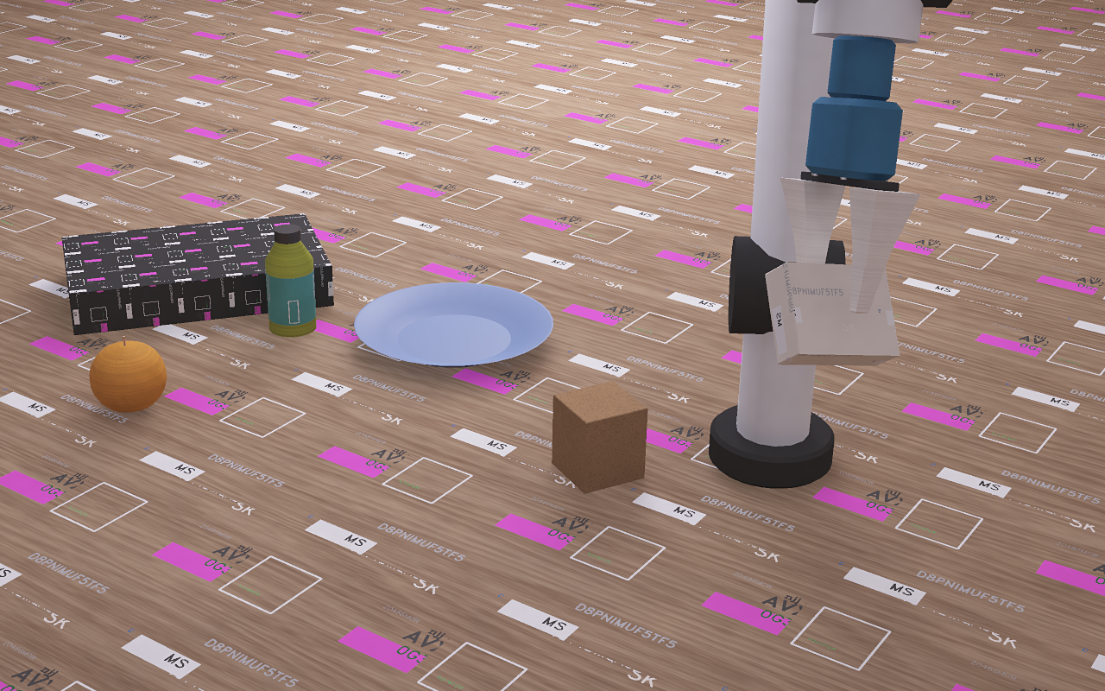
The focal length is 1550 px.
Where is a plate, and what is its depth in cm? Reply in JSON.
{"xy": [453, 324], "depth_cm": 183.5}
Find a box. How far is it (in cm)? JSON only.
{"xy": [179, 273], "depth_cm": 183.3}
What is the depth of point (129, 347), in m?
1.608
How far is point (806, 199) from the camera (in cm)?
110.8
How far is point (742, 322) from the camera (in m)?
1.458
